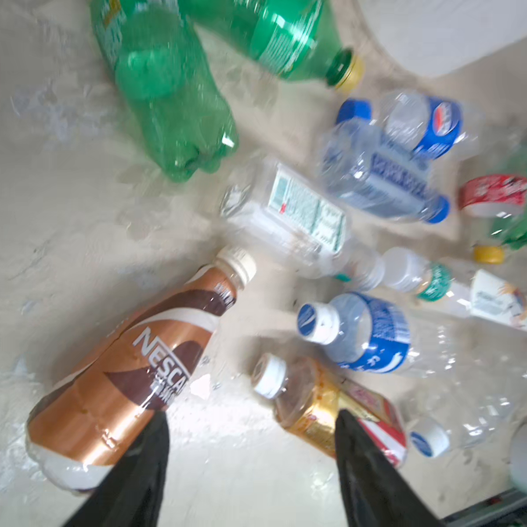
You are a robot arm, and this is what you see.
Input: The red label at <497, 187> vs. the green bottle at <152, 50>: which is closer to the gripper fingertips?
Output: The green bottle
Input: Seen from the camera, does the brown bottle at <99, 407> have to move closer or farther to get over to the red label at <497, 187>?
Output: Farther
Input: Answer right or left: which side of the brown bottle at <99, 407> is the gripper on in the image?
Output: Right
